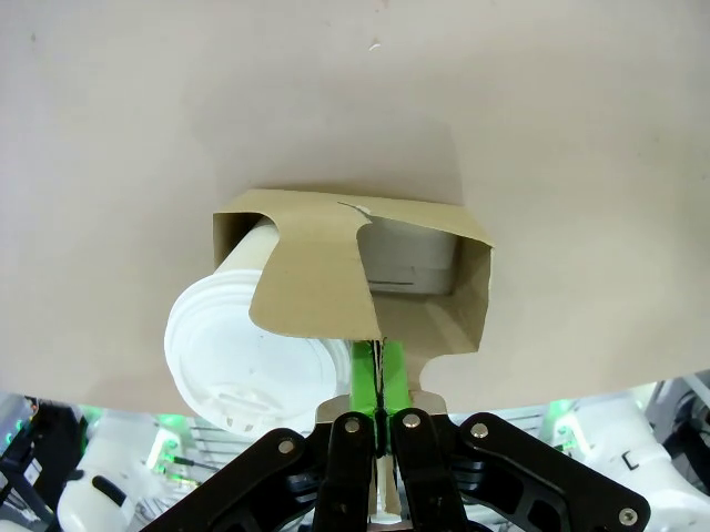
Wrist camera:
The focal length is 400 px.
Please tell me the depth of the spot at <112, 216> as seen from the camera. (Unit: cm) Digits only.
32.6

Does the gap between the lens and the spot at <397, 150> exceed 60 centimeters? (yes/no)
no

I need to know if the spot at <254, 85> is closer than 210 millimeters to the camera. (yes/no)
no

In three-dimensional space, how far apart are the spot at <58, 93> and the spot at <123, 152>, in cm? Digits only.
10.1

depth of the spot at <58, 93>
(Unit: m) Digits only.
0.277

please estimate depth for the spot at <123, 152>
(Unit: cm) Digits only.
30.3

